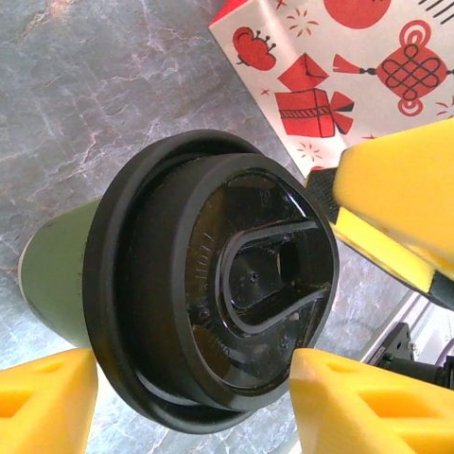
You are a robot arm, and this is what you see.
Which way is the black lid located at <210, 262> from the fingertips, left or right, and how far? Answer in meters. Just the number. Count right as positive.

+0.004

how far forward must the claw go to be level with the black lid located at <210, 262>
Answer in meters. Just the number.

0.014

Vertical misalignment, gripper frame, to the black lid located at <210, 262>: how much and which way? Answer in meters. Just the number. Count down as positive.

-0.022

